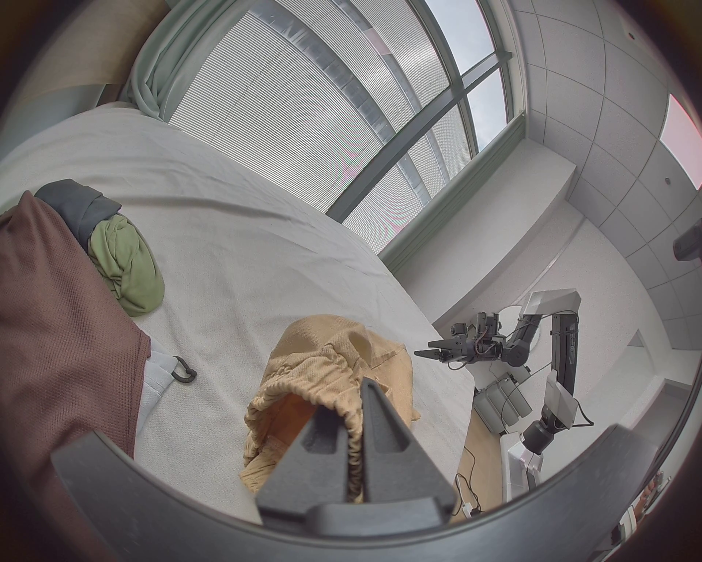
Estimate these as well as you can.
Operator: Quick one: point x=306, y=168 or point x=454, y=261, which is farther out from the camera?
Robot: Point x=454, y=261
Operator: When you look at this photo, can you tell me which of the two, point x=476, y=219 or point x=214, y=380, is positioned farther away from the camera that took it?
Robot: Point x=476, y=219
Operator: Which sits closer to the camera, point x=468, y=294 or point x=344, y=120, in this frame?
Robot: Point x=344, y=120
